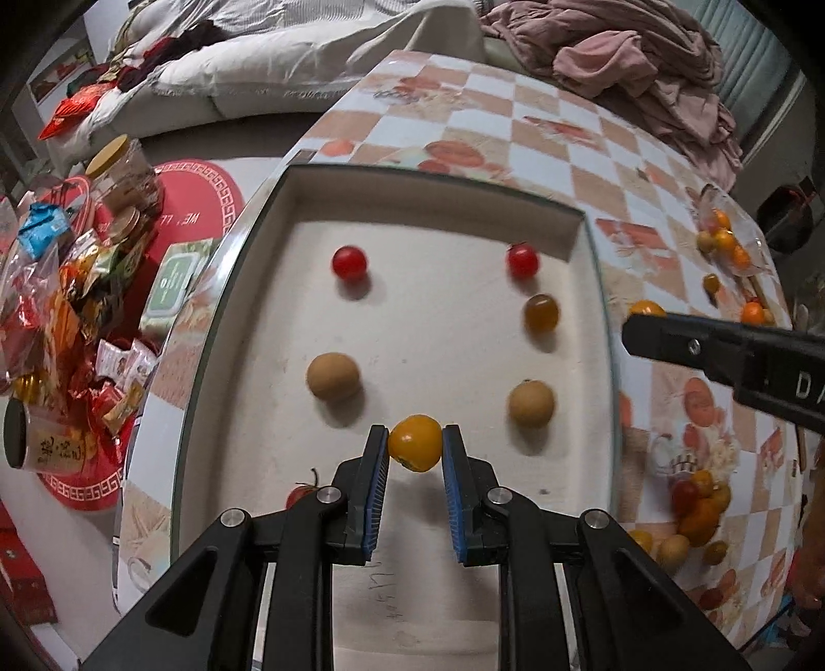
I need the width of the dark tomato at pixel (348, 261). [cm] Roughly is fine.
2cm wide.
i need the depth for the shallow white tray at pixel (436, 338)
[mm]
Roughly 175mm from the viewpoint.
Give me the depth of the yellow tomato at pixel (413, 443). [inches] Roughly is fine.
4in, roughly.
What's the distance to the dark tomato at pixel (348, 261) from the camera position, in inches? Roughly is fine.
The dark tomato at pixel (348, 261) sits about 7in away.
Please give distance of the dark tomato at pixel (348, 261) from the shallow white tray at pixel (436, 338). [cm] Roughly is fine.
The distance is about 7cm.
